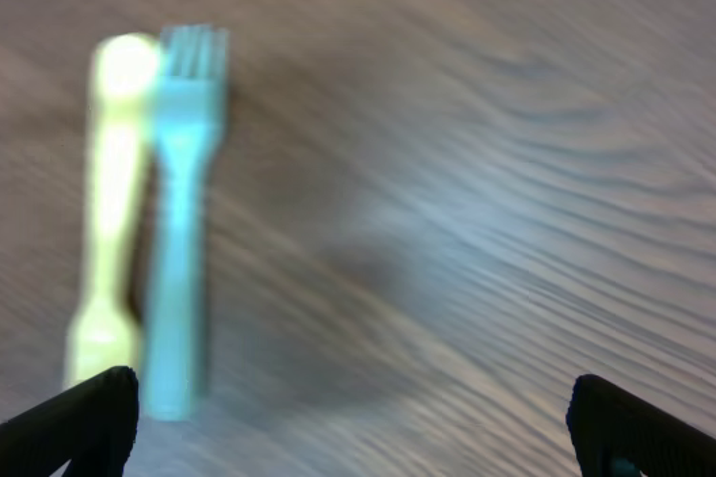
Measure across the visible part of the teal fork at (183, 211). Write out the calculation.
Real span ≈ 15.9 cm
Opposite edges: (171, 418), (194, 26)
Apparent span = √((194 − 171)² + (418 − 26)²) = 393 px
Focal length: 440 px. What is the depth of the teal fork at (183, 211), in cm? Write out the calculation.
Depth = focal length × real span / apparent span = 440 × 15.9 / 393 = 17.8 cm
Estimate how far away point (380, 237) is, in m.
0.187
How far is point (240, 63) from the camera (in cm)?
17.7
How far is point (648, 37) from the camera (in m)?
0.189
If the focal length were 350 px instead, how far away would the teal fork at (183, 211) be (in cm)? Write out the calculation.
Depth = focal length × real span / apparent span = 350 × 15.9 / 393 = 14.2 cm
